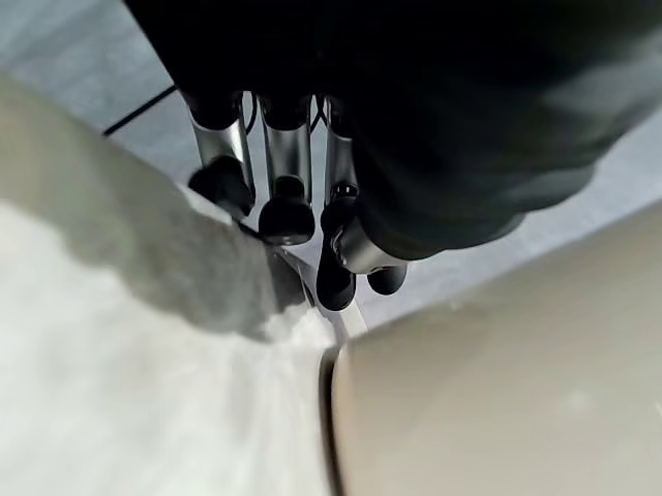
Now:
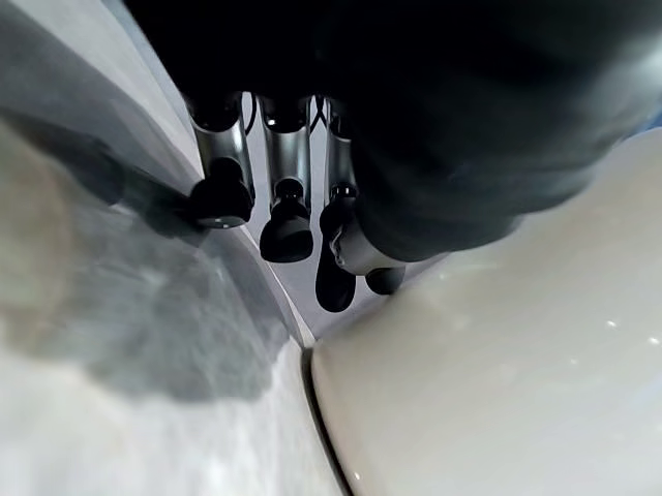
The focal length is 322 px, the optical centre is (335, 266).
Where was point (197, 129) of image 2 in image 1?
on the gripper
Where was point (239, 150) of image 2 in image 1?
on the gripper
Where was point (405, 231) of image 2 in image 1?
on the gripper
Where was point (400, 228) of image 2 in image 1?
on the gripper
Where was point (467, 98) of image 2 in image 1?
on the gripper
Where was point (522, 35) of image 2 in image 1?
on the gripper
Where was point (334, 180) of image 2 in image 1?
on the gripper
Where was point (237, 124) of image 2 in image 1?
on the gripper
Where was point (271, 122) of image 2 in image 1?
on the gripper
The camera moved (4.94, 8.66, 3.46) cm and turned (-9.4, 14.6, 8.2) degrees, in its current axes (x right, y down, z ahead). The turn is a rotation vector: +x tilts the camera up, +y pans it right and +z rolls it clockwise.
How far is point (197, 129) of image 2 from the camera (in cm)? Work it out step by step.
In image 1: it moves with the camera, so can't triangulate
Depth by eye ≈ 10.5 cm
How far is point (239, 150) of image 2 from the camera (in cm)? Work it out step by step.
In image 1: it moves with the camera, so can't triangulate
Depth by eye ≈ 11.5 cm
